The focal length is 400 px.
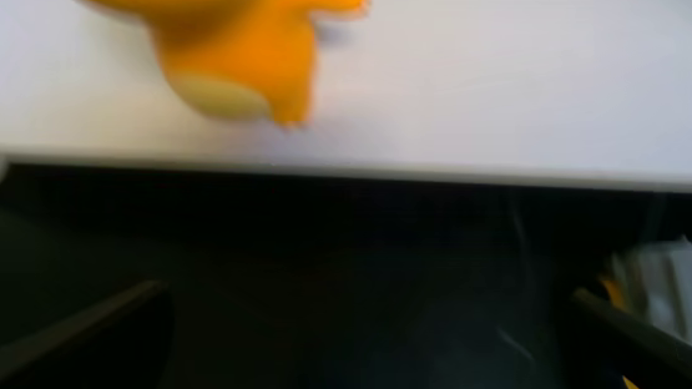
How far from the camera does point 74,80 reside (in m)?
0.212

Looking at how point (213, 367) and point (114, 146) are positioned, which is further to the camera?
point (213, 367)

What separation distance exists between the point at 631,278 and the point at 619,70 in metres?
0.107

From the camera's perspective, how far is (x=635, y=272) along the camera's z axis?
0.664 ft

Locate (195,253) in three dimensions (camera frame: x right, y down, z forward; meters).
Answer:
(-0.101, 0.040, 0.271)

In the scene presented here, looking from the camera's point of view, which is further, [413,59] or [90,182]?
[90,182]

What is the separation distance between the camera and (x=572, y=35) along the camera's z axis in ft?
0.699

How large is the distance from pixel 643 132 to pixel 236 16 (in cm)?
19.1

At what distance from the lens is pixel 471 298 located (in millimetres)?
254

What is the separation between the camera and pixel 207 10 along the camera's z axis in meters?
0.120

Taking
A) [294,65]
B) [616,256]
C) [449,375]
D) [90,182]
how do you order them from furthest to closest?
[90,182] > [449,375] > [616,256] > [294,65]

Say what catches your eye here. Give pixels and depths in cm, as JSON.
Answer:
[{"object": "truck", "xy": [686, 292], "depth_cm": 18.6}, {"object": "orange plush", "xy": [236, 30], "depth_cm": 13.4}]

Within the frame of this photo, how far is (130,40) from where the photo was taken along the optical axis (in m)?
0.220

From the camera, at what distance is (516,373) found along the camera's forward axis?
9.37 inches

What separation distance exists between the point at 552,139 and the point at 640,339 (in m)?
0.135

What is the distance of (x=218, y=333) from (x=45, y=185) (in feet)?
0.569

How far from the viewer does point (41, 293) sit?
0.869 feet

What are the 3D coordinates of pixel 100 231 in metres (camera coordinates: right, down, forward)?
(-0.170, 0.026, 0.279)
